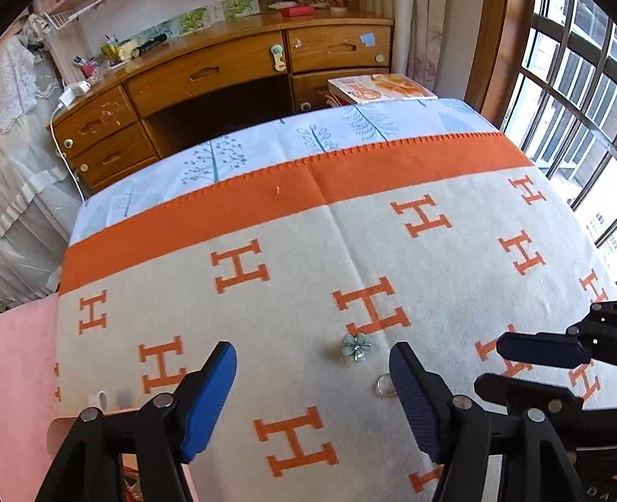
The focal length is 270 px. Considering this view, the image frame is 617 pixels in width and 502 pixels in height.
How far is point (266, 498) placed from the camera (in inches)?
5.04

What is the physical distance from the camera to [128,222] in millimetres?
278

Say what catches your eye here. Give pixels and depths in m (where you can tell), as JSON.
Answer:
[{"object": "tabletop", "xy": [400, 250], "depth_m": 0.224}, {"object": "small teal flower-shaped brooch", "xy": [357, 346], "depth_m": 0.180}, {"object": "barred window", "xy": [592, 121]}, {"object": "magazine", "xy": [382, 88], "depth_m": 0.600}, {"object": "pink cloth", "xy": [4, 376]}]

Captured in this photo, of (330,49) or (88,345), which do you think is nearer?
(88,345)

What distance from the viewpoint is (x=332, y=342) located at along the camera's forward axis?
0.188m

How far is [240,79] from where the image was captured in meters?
0.700

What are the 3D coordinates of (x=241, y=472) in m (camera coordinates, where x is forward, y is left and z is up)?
(0.140, 0.048, -0.152)

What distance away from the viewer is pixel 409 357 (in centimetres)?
9.3

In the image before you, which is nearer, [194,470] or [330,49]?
[194,470]

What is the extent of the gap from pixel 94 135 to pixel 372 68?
0.942 metres

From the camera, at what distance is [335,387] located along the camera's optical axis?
17.0cm

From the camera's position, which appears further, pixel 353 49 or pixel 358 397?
pixel 353 49

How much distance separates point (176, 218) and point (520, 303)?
349mm

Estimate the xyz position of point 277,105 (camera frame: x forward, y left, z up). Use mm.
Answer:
(904, 113, 535)

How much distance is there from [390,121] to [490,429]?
14.69 inches

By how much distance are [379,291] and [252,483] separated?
173 mm

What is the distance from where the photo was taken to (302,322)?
19.8 cm

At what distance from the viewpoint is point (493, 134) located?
320mm
